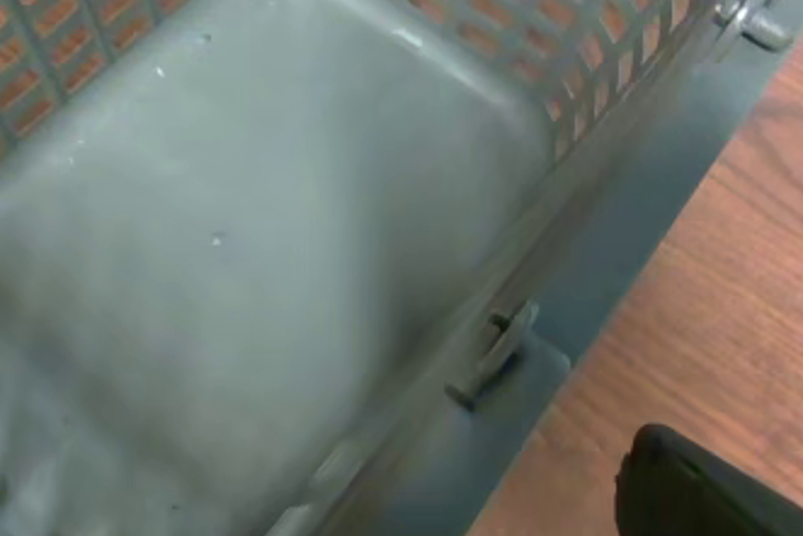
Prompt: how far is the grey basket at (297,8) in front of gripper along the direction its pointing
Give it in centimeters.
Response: Estimated 42.4 cm.

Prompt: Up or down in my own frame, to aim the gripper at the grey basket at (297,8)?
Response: Shift down.

